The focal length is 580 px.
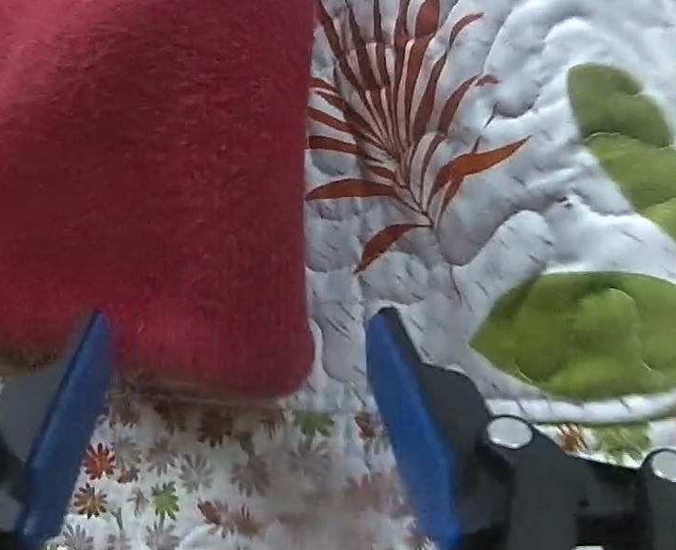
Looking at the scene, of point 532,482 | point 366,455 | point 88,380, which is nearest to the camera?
point 532,482

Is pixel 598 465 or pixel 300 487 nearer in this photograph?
pixel 598 465

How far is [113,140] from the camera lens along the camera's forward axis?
142 mm

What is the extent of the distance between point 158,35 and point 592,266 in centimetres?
11.9

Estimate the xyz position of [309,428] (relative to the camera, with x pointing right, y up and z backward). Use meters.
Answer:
(-0.008, -0.048, -0.177)

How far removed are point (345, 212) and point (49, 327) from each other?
100mm

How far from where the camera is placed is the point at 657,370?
115 mm

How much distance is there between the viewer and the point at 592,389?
12.3 centimetres

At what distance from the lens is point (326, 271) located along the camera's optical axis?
18.1cm

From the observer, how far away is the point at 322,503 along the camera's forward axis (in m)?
0.17

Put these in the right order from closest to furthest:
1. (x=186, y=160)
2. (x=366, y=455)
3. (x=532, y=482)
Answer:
(x=532, y=482) < (x=186, y=160) < (x=366, y=455)

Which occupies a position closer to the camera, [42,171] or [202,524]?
[42,171]

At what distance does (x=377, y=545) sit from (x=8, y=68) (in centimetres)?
19.1

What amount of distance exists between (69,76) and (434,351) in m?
0.13

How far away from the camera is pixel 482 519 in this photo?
0.231 feet

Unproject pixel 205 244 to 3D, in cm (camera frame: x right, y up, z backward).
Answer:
(-3.2, 0.7, -13.9)

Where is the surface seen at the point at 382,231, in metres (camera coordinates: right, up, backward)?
(0.013, 0.013, -0.173)

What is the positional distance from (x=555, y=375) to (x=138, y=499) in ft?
0.47

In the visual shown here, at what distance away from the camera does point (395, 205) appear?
0.556ft

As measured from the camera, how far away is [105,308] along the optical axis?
0.15m

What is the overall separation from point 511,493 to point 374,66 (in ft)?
0.44

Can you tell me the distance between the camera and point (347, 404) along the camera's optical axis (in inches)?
6.87
